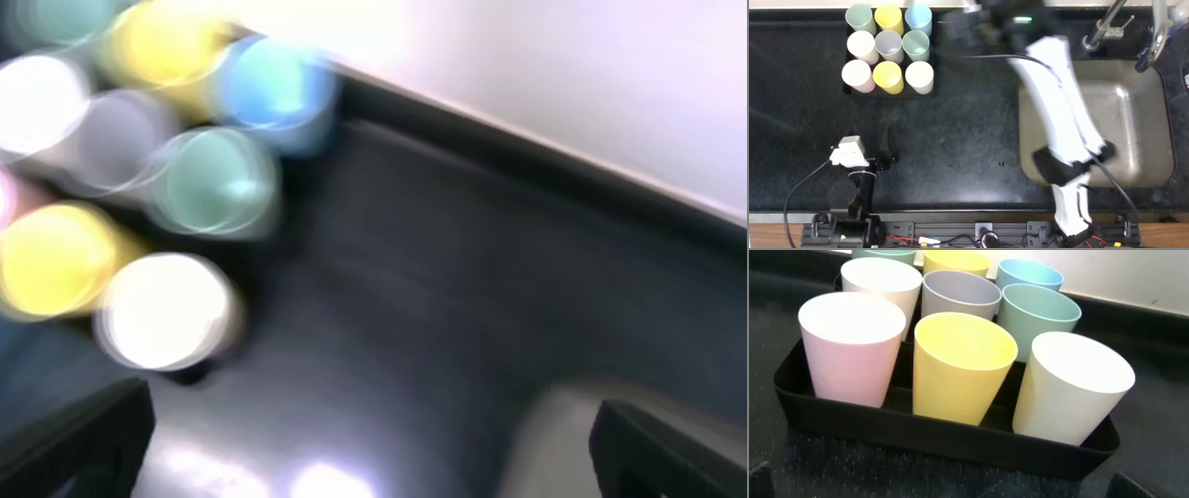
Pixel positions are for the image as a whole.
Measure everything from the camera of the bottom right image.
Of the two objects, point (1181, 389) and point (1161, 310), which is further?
point (1161, 310)

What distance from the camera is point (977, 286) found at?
0.36 metres

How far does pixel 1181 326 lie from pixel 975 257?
1.007 ft

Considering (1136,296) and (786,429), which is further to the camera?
(1136,296)

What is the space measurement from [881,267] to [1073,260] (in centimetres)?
26.3

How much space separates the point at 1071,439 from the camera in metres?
0.27

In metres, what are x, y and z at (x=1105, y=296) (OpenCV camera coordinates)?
(0.184, -0.105, 0.510)

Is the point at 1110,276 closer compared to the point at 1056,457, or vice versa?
the point at 1056,457

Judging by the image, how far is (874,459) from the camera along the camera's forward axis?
0.26 metres

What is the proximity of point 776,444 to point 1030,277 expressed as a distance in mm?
333

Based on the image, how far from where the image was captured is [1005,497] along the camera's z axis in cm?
25.9

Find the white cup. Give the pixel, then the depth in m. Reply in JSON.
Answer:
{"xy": [1071, 387], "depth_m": 0.243}

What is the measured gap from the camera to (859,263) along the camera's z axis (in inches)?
13.08

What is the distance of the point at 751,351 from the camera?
32.1 cm

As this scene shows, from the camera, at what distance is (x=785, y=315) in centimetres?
38.4

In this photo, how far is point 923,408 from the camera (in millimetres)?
264

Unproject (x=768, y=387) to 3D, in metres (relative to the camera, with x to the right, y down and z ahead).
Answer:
(-0.177, 0.012, 0.288)

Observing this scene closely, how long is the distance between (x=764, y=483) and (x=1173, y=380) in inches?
18.87

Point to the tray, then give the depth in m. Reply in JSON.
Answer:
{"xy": [939, 441], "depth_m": 0.265}
